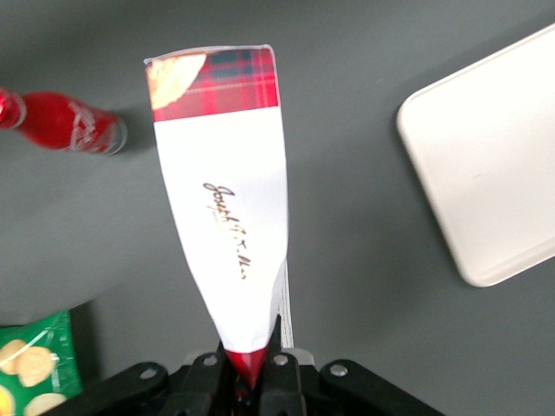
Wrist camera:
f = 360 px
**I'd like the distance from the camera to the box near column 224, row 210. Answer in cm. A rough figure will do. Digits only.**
11

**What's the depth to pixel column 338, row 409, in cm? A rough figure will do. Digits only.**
10

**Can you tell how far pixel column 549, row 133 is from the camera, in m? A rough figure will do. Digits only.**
0.43

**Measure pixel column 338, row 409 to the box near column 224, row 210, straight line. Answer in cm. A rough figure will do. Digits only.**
7

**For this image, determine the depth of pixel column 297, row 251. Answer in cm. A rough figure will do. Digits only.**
44

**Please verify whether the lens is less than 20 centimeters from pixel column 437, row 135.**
nope

